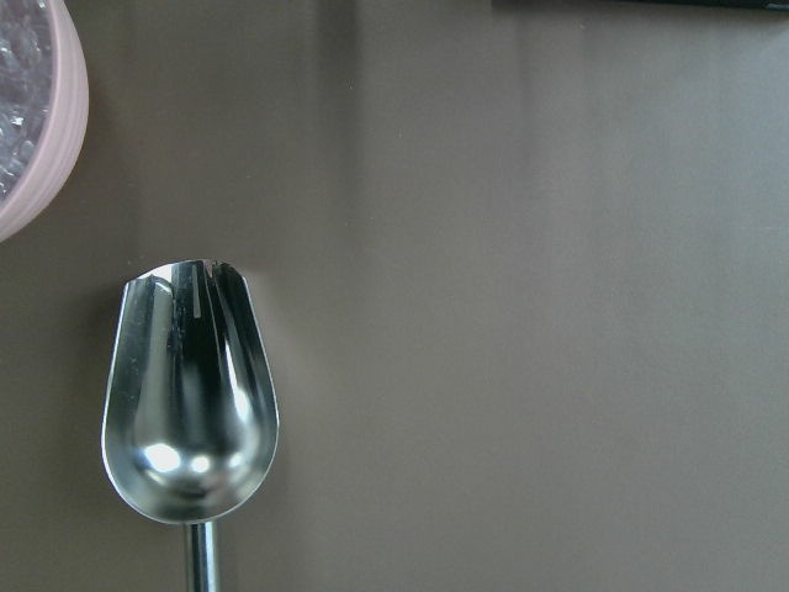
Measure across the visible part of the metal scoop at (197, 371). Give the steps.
Physical size: about 15.3 cm
Edges: (178, 523), (211, 261)
Size in the image = sqrt((211 - 178)^2 + (523 - 261)^2) = 264 px
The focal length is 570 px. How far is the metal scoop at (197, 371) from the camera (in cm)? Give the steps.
Distance from the camera = focal length * physical size / size in the image = 570 * 15.3 / 264 = 33.0 cm
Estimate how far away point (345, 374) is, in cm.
36.8
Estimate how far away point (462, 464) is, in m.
0.375
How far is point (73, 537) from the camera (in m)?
0.362
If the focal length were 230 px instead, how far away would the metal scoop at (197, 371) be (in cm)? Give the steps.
Distance from the camera = focal length * physical size / size in the image = 230 * 15.3 / 264 = 13.3 cm
